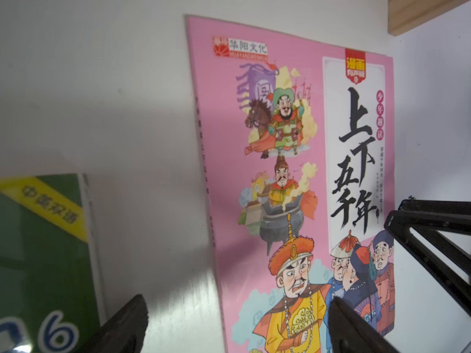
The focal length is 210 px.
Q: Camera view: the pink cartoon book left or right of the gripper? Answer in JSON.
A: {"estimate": "right"}
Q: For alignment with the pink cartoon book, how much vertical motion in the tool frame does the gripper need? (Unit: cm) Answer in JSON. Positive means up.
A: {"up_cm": 7.3}
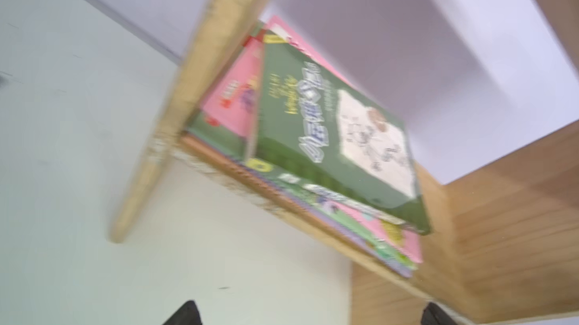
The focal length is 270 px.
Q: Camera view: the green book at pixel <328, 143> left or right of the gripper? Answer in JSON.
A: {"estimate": "right"}
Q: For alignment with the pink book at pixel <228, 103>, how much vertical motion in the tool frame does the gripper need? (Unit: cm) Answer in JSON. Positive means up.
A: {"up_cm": 3.5}
